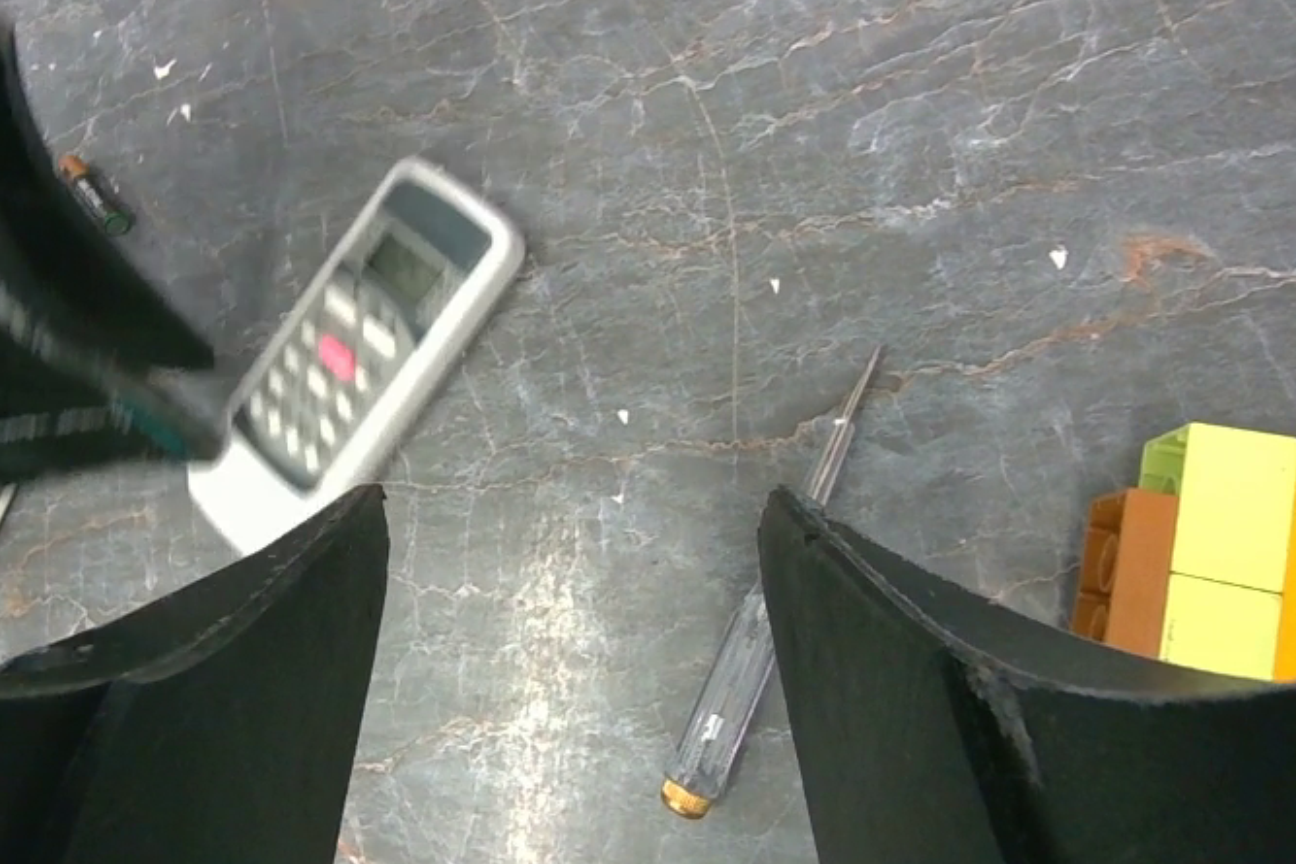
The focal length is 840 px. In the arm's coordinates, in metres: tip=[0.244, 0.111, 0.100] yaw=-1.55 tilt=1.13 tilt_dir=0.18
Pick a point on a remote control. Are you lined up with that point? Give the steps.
Remote control: pixel (389, 315)
Where the gripper would land, going straight down: (684, 532)
Offset right in the image: about -0.093 m
Offset up in the image: about 0.071 m
Image right, in the arm's axes = (cos(yaw), sin(yaw)) = (cos(-1.55), sin(-1.55)) = (0.021, -1.000)
Image up, in the arm's axes = (-sin(yaw), cos(yaw)) = (1.000, 0.021)
Move = offset right * image right + offset up * image up = -0.093 * (0.021, -1.000) + 0.071 * (1.000, 0.021) = (0.069, 0.094) m
Target = tip + move = (0.244, 0.111) + (0.069, 0.094) = (0.313, 0.205) m
Distance to move = sqrt(0.069^2 + 0.094^2) = 0.117 m
Lined up (within 0.02 m)? 0.117 >= 0.02, so no
